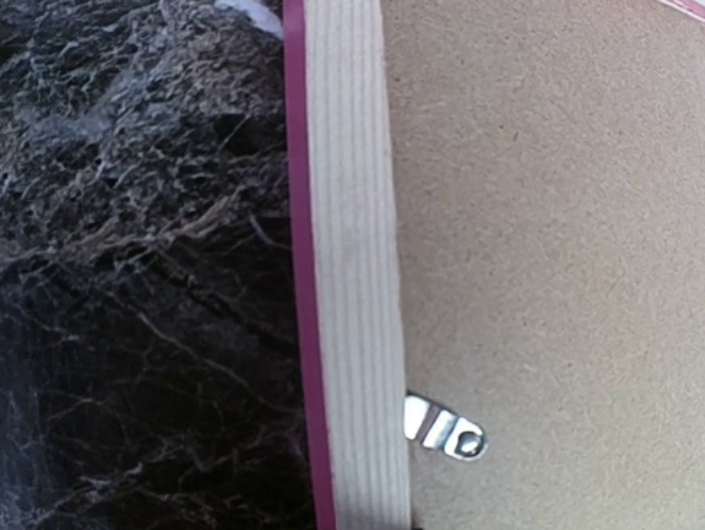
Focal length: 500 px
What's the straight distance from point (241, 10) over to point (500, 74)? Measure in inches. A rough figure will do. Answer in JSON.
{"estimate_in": 2}
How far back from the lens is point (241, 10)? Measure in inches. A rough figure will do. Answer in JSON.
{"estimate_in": 4}
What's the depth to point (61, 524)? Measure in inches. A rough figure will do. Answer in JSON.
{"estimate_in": 3}
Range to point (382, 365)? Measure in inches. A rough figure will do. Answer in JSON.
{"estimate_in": 3}
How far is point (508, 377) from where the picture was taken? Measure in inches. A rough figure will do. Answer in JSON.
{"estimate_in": 4}
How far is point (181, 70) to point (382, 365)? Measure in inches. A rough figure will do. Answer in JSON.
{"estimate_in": 3}
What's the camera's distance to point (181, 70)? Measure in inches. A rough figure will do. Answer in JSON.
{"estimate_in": 4}
